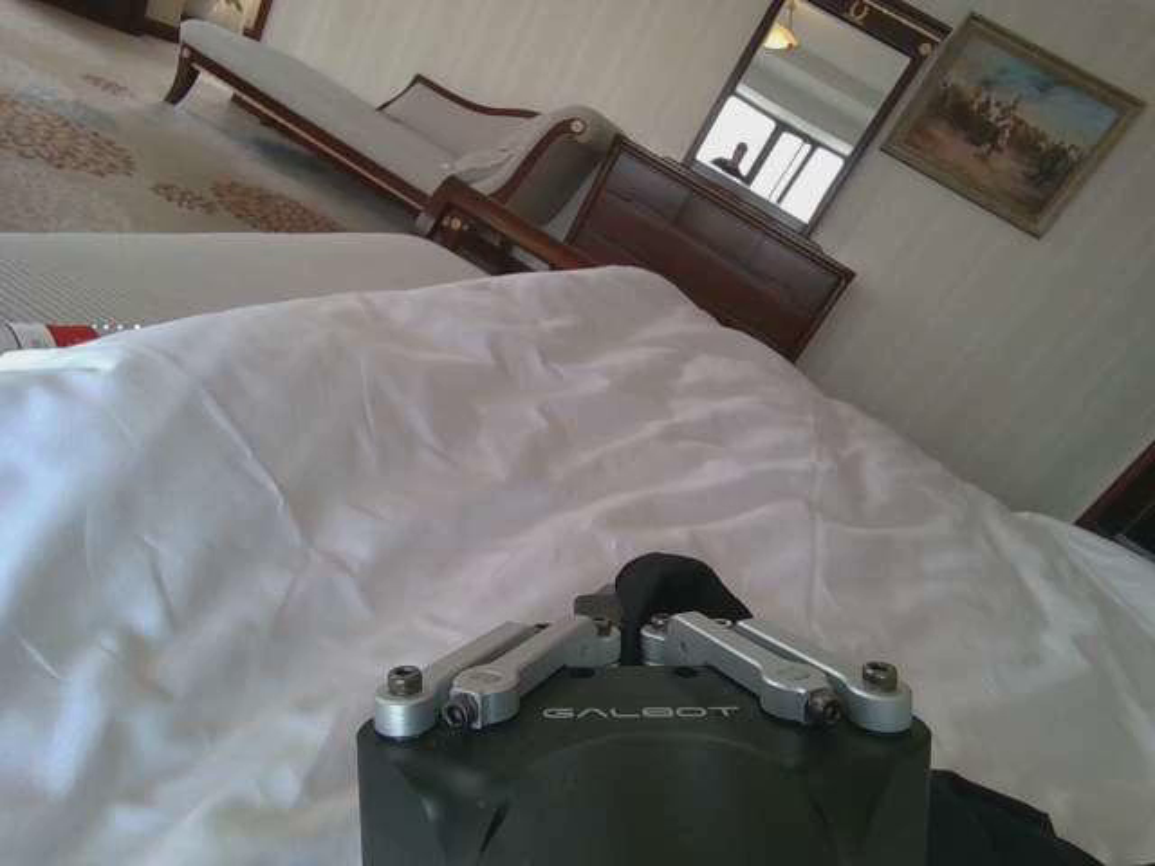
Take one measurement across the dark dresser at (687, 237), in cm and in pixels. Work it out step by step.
True size ≈ 111.0 cm
Edge pixels: (592, 189), (830, 310)
Size in the image = √((830 - 592)² + (310 - 189)²) = 267 px
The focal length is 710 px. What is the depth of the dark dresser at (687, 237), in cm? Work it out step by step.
Distance from the camera = focal length × true size / size in the image = 710 × 111.0 / 267 = 295.2 cm
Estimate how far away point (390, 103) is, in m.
3.500
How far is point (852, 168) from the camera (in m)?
3.129
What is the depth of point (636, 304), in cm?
122.9
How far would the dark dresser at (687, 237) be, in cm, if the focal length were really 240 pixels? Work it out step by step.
Distance from the camera = focal length × true size / size in the image = 240 × 111.0 / 267 = 99.8 cm
